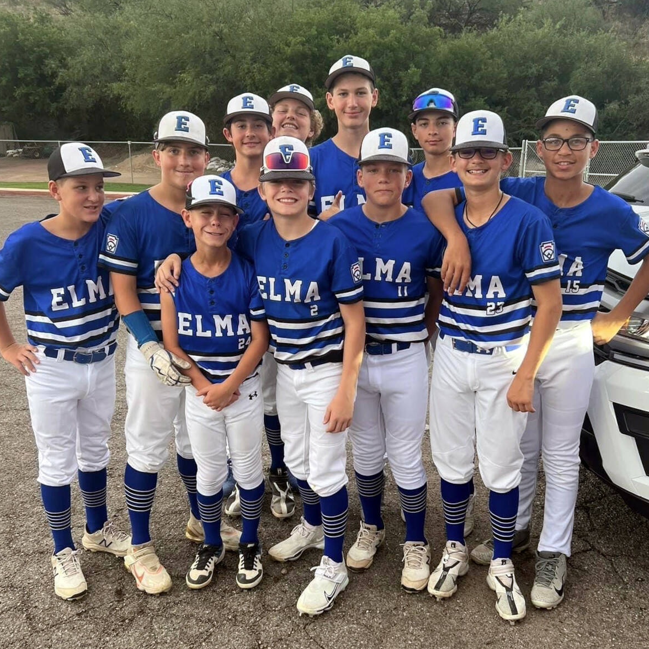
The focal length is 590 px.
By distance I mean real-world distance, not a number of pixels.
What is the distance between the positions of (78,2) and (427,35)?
3894cm

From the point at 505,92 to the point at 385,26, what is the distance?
6583mm

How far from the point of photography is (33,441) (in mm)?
4073

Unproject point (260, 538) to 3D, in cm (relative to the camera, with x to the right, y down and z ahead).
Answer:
(-35, 117, 321)

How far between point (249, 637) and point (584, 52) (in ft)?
108

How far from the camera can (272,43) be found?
993 inches

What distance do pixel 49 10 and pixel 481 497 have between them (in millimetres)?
65618

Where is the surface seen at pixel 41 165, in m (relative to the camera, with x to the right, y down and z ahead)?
(-14.00, -7.88, 29.05)

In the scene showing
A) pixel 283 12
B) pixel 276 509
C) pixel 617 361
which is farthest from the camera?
pixel 283 12

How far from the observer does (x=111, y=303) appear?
9.30 feet

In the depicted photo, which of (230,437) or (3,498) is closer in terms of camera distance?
(230,437)

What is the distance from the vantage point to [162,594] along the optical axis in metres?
2.74

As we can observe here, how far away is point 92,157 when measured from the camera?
2746mm

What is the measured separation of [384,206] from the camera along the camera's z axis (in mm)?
2703

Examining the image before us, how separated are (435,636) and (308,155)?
85.5 inches

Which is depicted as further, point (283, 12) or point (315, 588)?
point (283, 12)

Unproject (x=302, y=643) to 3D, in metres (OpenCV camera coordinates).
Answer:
(-0.09, 1.32, 2.41)

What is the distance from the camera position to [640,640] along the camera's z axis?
2396mm

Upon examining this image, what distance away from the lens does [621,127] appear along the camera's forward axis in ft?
94.7

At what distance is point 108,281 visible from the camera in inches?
110

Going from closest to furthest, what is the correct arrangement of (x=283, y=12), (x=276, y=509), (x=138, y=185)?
(x=276, y=509) → (x=138, y=185) → (x=283, y=12)

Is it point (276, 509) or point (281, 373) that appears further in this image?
point (276, 509)

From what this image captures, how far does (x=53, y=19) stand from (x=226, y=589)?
1890 inches
